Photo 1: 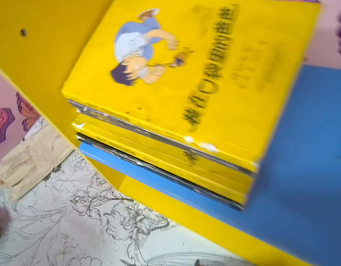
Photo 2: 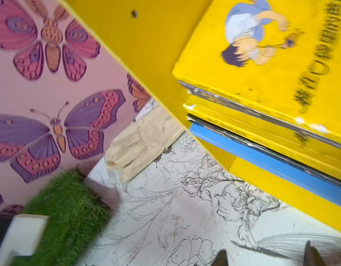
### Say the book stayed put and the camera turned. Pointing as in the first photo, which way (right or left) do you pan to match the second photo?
left

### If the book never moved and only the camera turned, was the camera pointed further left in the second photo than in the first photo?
yes

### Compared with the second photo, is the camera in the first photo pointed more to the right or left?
right

